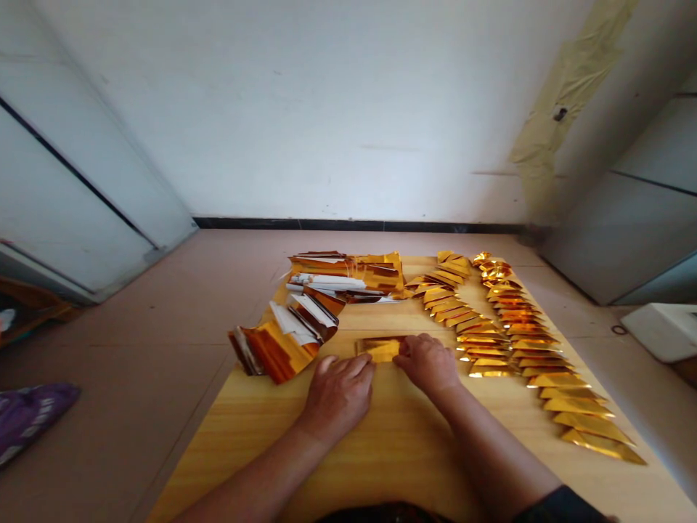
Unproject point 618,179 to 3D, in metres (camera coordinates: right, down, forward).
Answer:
(1.217, -0.495, 0.811)

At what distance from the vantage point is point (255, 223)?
5.833ft

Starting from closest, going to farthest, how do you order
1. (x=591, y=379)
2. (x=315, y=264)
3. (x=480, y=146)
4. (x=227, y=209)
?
1. (x=591, y=379)
2. (x=315, y=264)
3. (x=480, y=146)
4. (x=227, y=209)

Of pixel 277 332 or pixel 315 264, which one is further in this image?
pixel 315 264

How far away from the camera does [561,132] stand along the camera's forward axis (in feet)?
3.20

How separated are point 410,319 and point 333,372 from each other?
0.627ft

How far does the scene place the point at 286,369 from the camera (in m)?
0.36

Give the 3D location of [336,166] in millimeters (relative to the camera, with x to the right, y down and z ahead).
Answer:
(-62, -754, 1397)

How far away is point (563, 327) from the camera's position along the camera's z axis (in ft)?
3.06

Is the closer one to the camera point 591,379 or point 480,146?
point 591,379

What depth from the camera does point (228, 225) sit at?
1857 mm

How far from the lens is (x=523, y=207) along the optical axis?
1434mm

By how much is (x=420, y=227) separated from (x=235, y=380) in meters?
1.66

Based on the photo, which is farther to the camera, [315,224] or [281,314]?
[315,224]

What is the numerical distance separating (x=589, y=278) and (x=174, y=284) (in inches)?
90.08

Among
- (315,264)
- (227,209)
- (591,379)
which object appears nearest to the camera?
(591,379)

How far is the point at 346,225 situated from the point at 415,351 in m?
1.50

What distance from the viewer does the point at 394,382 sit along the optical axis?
0.37 meters

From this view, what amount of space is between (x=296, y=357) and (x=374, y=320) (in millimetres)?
160

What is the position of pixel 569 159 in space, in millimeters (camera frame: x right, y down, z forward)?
(1211, -752, 1038)

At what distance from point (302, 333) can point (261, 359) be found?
7.1 cm

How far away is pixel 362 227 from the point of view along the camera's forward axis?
172.8 cm

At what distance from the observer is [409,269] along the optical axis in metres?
0.59
